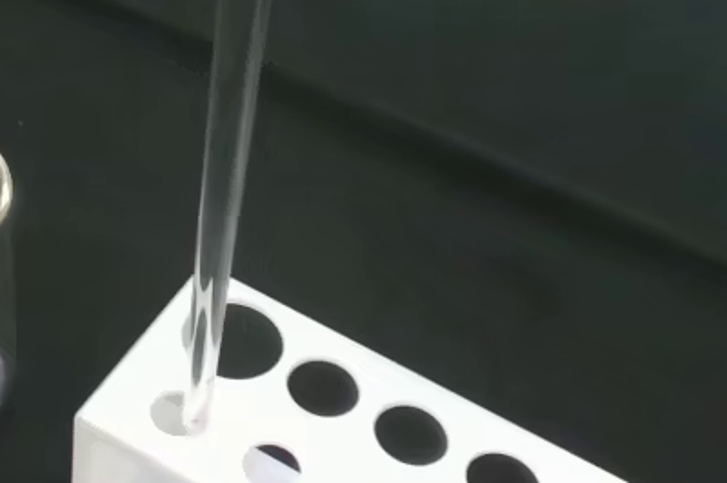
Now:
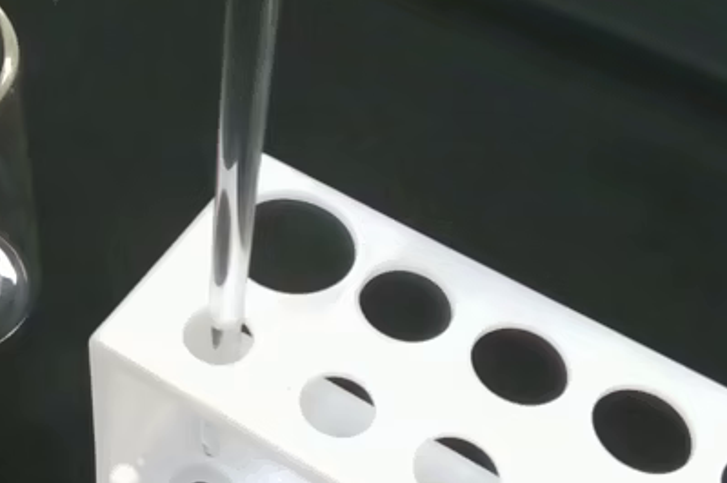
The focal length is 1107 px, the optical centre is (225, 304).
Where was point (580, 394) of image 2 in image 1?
[457, 457]
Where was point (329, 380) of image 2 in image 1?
[264, 448]
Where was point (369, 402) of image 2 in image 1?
[296, 464]
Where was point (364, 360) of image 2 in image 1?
[291, 431]
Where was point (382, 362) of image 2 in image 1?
[305, 432]
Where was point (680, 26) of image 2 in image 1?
[548, 152]
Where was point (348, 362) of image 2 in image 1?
[279, 433]
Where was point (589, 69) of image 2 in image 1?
[473, 188]
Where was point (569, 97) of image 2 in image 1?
[457, 211]
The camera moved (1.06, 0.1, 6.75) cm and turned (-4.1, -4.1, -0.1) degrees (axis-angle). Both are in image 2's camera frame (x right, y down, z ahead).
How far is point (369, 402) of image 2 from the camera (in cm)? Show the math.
Match in image 1: (296, 464)
Lens distortion: small
With the camera's turn undone = (296, 464) rotated by (4.1, 4.1, 0.1) degrees = (375, 385)
Parallax in y = 385 - 402 = -17 px
Pixels from centre = 385 - 304 = 81 px
Depth = (focal length * move down - pixels from centre * move ahead) / parallax = (1107 * 0.1 - 81 * 6.75) / (-17) = (110.7 - 546.75) / (-17) = -436.05 / (-17) = 25.7 cm
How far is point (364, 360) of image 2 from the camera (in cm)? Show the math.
Match in image 1: (291, 431)
Lens distortion: small
With the camera's turn undone = (291, 431) rotated by (4.1, 4.1, 0.1) degrees = (370, 352)
Parallax in y = 352 - 360 = -8 px, too small to triangulate
Estimated depth ≈ 24.7 cm
